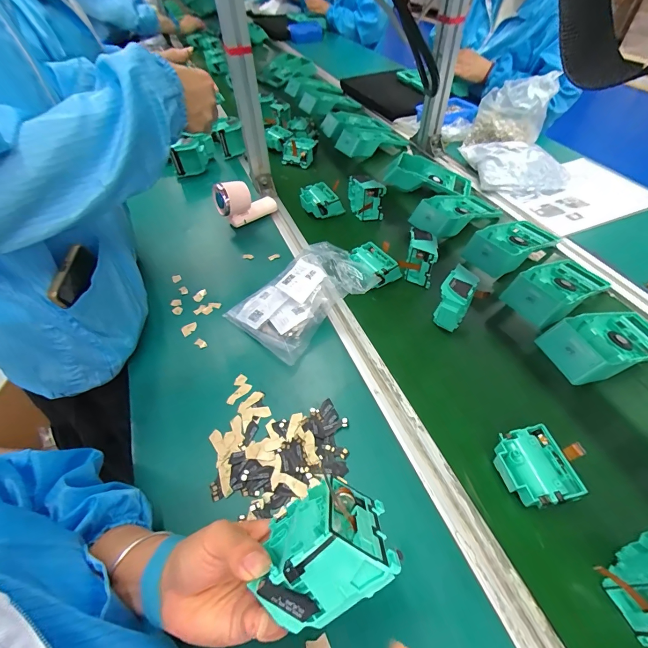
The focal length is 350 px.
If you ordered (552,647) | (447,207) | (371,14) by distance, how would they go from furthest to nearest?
(371,14)
(447,207)
(552,647)

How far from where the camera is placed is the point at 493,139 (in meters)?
0.799

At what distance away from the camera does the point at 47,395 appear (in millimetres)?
483

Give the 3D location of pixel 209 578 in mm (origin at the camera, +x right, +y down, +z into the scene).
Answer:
(-76, 170, 232)

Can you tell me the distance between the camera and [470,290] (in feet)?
1.569

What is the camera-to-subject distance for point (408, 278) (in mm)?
598

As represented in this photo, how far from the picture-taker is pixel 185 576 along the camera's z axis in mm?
233

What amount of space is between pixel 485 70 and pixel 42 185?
3.991ft

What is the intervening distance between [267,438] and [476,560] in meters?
0.251

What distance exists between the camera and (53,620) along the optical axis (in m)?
0.195

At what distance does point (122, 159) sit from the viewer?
32.8 centimetres

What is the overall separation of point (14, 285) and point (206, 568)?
35.1 centimetres

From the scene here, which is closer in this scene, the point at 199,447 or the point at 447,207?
the point at 199,447

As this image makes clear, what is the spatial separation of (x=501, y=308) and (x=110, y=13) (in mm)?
2137

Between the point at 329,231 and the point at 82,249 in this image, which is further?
the point at 329,231

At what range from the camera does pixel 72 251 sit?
38.9 centimetres

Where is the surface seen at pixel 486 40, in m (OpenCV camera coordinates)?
(0.495, -0.865, 1.060)

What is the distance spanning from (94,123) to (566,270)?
67.3cm

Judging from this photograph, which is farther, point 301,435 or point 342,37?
point 342,37

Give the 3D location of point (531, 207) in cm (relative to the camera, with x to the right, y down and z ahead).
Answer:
(43.3, -24.3, 72.4)

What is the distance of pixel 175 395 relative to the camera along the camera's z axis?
471mm

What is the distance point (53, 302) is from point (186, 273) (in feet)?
0.835

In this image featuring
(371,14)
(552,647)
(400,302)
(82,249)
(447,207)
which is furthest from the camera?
(371,14)
